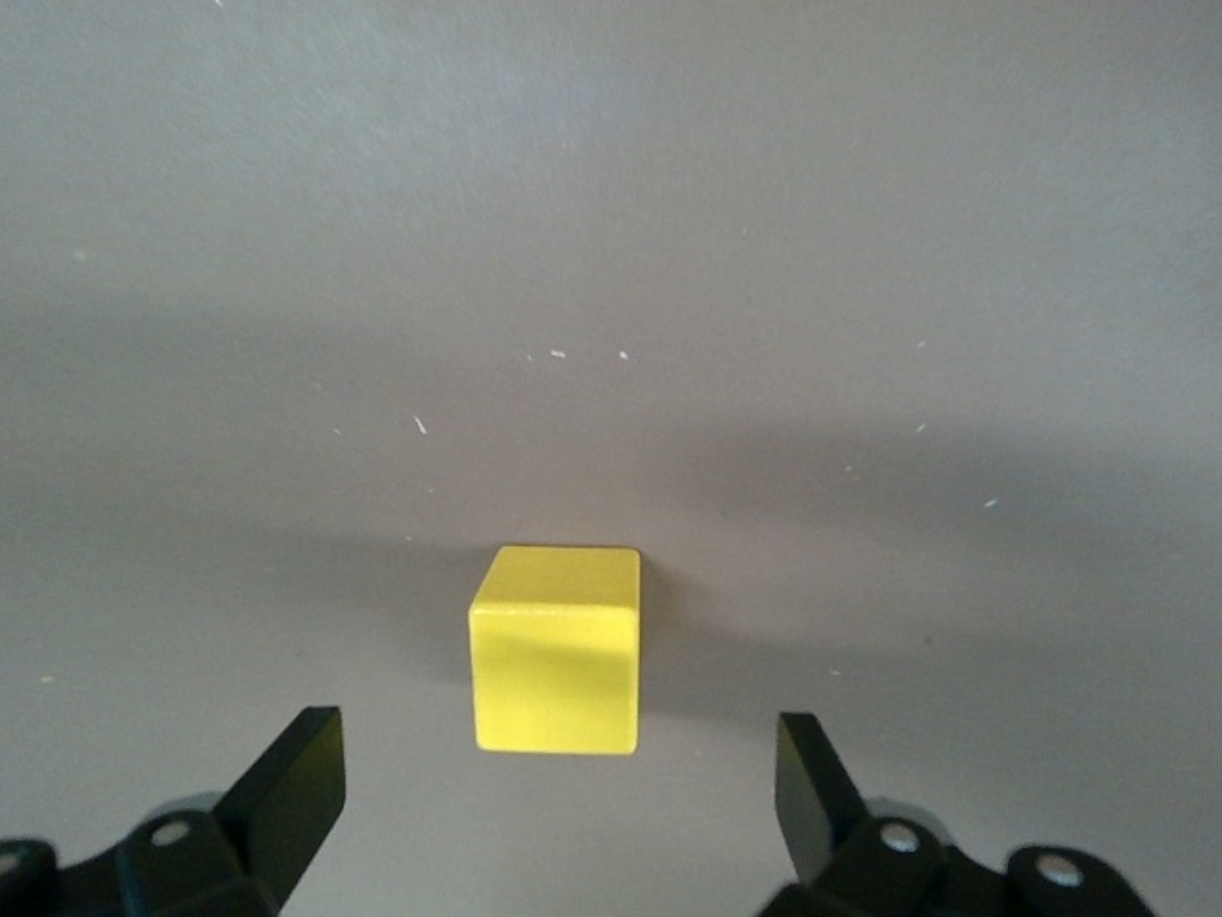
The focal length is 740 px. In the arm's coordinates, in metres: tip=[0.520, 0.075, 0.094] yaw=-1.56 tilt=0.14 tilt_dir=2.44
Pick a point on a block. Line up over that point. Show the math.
Block: pixel (554, 652)
Going straight down, the gripper lands at: (595, 619)
Error right in the picture ≈ -0.012 m
Error up in the picture ≈ -0.010 m
Picture right, in the arm's axes = (cos(yaw), sin(yaw)) = (cos(-1.56), sin(-1.56)) = (0.011, -1.000)
Picture up, in the arm's axes = (-sin(yaw), cos(yaw)) = (1.000, 0.011)
Move = error right · picture right + error up · picture up = -0.012 · (0.011, -1.000) + (-0.010) · (1.000, 0.011) = (-0.010, 0.012) m
New position = tip + move = (0.520, 0.075) + (-0.010, 0.012) = (0.510, 0.087) m
Distance to move = √((-0.010)² + 0.012²) = 0.016 m
Already lined up (within 0.02 m)? 0.016 < 0.02, so yes
